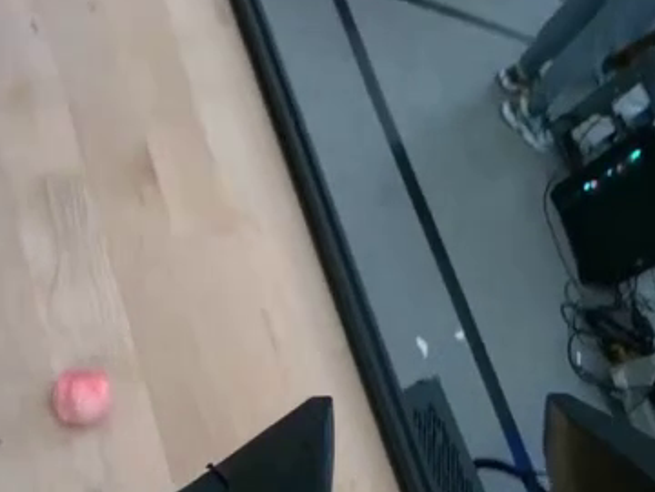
Aligning the TCP with the small pink fruit requires a shift to the left.
The axial distance from the jaws to the small pink fruit is 18.0cm.
